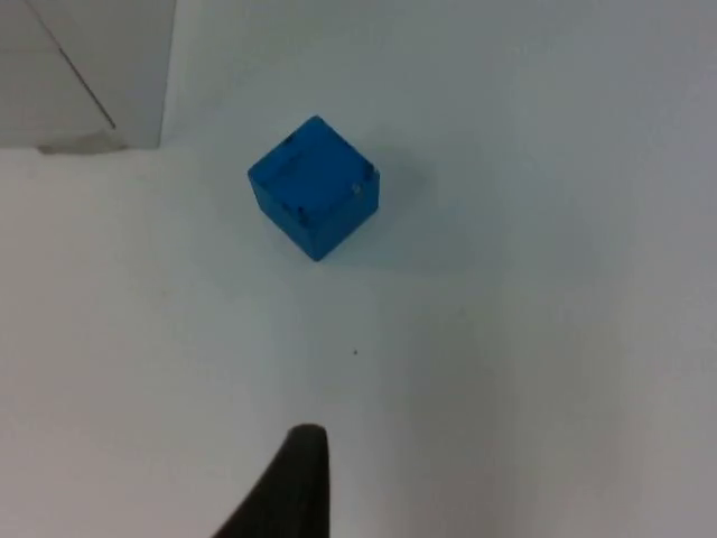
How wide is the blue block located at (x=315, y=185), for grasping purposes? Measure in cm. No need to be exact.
6 cm.
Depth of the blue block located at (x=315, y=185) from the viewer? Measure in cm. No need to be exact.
35 cm.
